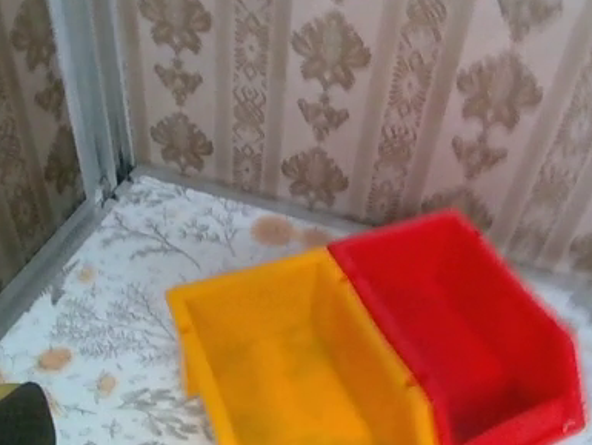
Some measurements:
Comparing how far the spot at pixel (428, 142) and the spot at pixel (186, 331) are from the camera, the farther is the spot at pixel (428, 142).
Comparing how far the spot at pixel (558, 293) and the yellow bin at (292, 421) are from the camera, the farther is the spot at pixel (558, 293).
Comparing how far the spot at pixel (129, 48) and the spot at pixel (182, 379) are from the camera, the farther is the spot at pixel (129, 48).
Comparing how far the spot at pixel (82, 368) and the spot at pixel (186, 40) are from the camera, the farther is the spot at pixel (186, 40).
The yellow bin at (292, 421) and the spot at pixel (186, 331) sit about 10cm from each other.
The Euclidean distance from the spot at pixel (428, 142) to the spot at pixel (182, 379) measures 28cm.
